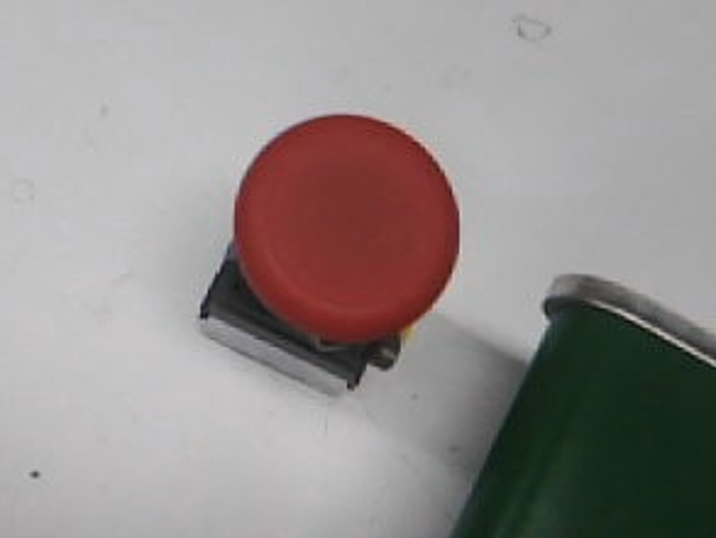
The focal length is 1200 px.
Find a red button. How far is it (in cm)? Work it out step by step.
Position in the image: (345, 209)
Edge pixels: (347, 116), (347, 341)
Span in pixels = 341 − 116 = 225 px
True span ≈ 3.8 cm
Depth = focal length × true span ÷ span in pixels = 1200 × 3.8 ÷ 225 = 20.3 cm
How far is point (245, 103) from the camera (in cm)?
27.6
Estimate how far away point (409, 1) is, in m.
0.287
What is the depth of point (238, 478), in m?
0.261
